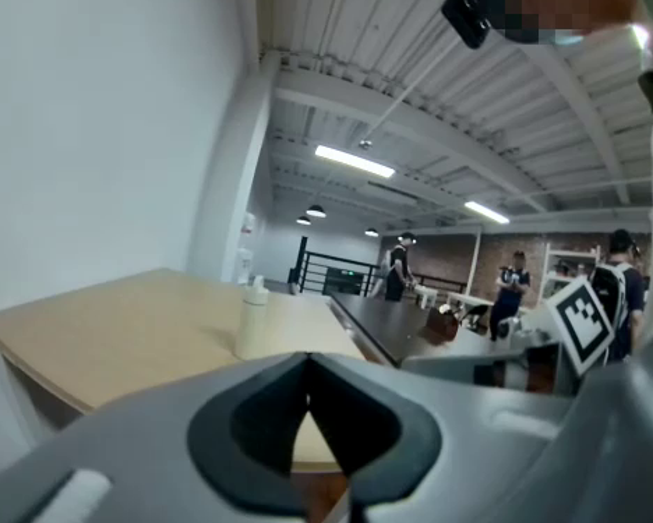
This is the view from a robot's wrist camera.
[INFO] spatial distance the spot at column 459, row 265 to the cup @ column 256, row 322 (millimetres): 5496
[INFO] camera depth of the cup @ column 256, row 322 (millimetres): 476
[INFO] the spot at column 272, row 84-the spot at column 194, row 303 closer to camera: spot at column 194, row 303
[INFO] the spot at column 184, row 360 depth from viewpoint (millimetres): 383
[INFO] spatial distance the spot at column 183, row 293 to the spot at column 184, row 360 (millimetres): 473
[INFO] camera range to the spot at column 371, row 320 (millimetres): 1057
[INFO] camera-nearest of the spot at column 459, row 265 and the spot at column 454, row 187: spot at column 454, row 187
